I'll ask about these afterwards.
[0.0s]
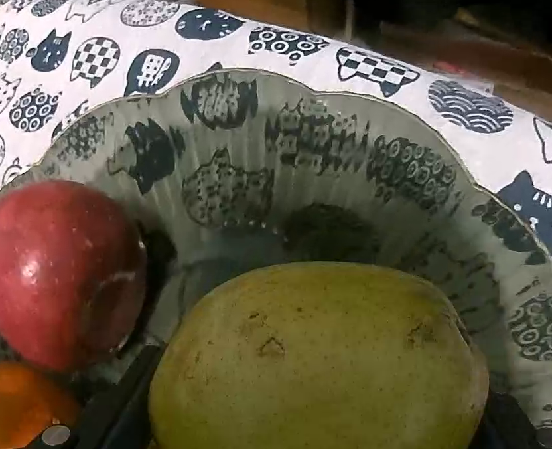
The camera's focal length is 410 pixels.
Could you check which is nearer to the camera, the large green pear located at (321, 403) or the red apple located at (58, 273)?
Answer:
The large green pear
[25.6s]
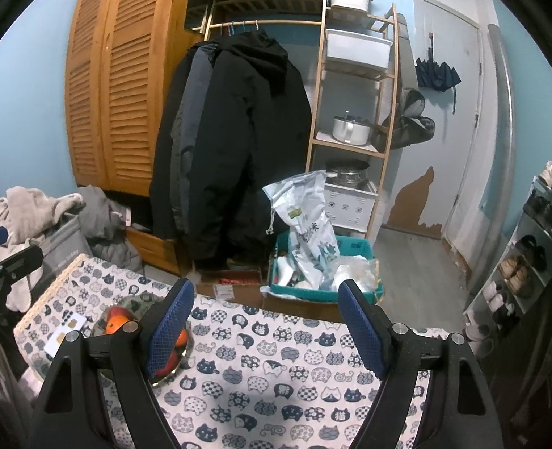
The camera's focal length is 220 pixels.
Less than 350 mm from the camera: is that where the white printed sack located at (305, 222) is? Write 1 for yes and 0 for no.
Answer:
0
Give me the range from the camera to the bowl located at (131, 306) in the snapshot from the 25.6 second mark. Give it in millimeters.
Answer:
458 mm
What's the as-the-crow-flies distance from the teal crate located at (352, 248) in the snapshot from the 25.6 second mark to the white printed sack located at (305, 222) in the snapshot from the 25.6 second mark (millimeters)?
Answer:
276 mm
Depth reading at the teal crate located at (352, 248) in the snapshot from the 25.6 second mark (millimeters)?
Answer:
825 mm
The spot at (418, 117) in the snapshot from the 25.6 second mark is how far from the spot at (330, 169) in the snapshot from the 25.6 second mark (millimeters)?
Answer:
440 mm
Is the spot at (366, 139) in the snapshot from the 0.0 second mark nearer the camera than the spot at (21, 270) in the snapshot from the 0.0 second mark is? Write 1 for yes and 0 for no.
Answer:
0
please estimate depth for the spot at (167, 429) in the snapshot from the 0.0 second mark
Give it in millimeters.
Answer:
80 mm
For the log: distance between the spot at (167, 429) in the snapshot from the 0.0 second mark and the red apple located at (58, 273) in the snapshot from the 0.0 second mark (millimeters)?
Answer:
64 mm
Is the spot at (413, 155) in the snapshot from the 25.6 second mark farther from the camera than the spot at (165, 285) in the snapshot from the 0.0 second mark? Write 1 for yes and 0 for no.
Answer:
1
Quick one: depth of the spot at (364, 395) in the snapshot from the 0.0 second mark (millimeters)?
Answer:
71 mm
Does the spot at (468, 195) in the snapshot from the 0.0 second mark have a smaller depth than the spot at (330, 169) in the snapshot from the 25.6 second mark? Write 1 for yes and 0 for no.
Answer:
1
